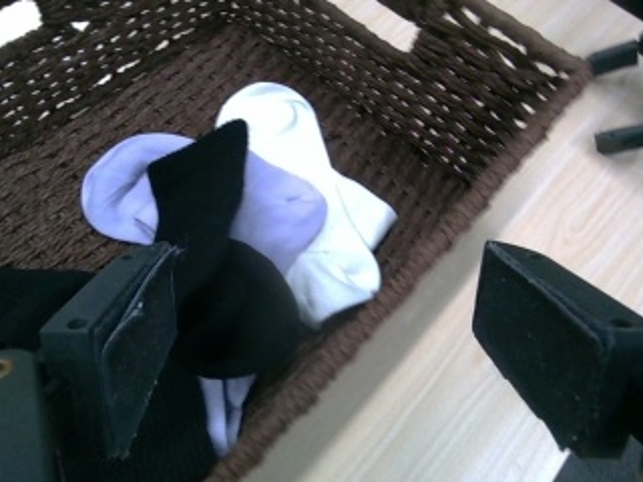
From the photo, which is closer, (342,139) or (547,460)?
(547,460)

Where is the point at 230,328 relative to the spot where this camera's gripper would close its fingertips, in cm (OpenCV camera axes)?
(-4.2, 3.3, 8.5)

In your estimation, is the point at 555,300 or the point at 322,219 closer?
the point at 555,300

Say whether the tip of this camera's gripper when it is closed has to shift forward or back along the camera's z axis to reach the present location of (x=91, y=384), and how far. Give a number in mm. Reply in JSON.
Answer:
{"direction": "back", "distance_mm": 52}

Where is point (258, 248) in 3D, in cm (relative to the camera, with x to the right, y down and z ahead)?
(-3.8, 0.4, 25.6)

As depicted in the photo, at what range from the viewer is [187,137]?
11.89 inches

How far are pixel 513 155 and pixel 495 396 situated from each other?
15.7 centimetres

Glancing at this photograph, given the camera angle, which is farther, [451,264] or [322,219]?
[451,264]

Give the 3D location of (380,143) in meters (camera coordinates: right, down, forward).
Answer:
(0.043, -0.073, 0.331)

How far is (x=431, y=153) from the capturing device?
32.2 centimetres

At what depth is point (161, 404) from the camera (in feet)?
0.685

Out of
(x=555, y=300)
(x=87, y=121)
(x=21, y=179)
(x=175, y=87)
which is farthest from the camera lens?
(x=175, y=87)

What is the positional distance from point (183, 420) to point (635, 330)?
195 millimetres

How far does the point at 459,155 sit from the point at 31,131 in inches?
11.48

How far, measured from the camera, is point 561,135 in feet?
1.244

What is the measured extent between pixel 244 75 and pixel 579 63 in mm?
221

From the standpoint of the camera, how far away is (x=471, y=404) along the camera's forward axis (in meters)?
0.270

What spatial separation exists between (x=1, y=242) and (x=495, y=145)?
1.014ft

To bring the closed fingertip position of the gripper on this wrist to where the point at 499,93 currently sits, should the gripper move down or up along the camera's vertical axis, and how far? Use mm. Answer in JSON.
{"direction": "up", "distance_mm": 93}

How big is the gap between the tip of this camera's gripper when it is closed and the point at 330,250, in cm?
15.2

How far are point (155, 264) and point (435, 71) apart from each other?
0.799ft

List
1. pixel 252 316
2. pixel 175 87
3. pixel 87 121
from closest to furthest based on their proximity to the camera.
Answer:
1. pixel 252 316
2. pixel 87 121
3. pixel 175 87

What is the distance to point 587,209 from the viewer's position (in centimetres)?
35.0

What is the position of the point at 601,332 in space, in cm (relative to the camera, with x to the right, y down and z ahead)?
(4.1, 1.4, 6.8)

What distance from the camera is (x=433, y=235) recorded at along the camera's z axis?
17.0cm

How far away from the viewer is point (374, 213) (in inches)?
11.30

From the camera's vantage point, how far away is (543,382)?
80mm
